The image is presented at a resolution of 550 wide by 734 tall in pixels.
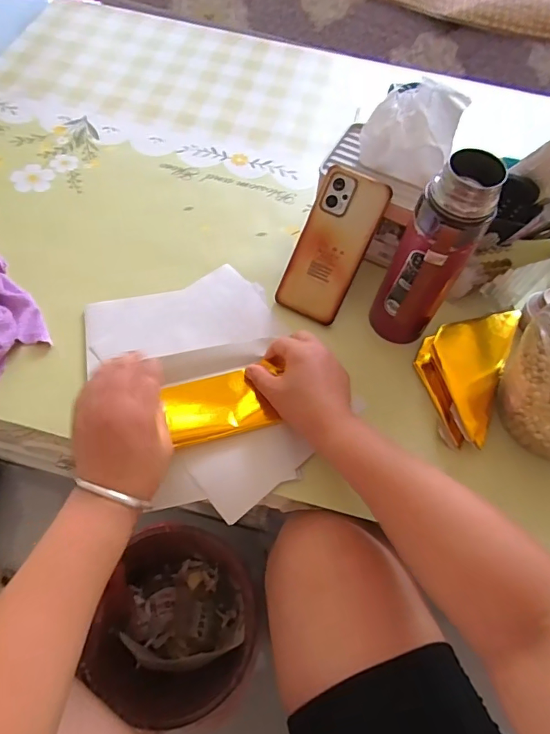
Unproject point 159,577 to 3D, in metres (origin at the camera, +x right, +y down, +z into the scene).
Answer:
(-0.181, 0.332, 0.715)

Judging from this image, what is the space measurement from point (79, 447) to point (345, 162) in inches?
16.40

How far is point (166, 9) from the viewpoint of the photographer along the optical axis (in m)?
1.168

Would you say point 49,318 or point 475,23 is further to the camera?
point 475,23

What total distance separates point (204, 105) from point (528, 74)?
85.2cm

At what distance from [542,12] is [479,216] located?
1.019m

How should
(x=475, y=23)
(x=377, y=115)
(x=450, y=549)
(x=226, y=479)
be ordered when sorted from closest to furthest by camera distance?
(x=450, y=549)
(x=226, y=479)
(x=377, y=115)
(x=475, y=23)

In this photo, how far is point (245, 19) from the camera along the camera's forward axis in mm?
1131

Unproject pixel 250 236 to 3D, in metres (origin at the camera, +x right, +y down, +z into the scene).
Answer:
(-0.032, -0.171, 0.595)

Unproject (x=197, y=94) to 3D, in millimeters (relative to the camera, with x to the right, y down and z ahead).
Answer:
(-123, -432, 719)

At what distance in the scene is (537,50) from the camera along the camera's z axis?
3.421 ft

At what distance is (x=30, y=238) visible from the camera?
0.583m

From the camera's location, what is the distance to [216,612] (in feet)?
2.352

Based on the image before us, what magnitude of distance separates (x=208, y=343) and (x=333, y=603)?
0.289 metres

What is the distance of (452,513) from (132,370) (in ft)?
0.905

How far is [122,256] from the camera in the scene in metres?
0.581

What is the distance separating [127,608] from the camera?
63.6 cm

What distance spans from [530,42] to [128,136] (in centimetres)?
97.0

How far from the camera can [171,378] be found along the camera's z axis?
0.459 m

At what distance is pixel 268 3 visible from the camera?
110.3cm

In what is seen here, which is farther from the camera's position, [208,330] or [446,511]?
[208,330]

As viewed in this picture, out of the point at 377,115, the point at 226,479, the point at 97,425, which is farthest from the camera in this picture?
the point at 377,115

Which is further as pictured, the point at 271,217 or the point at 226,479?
the point at 271,217
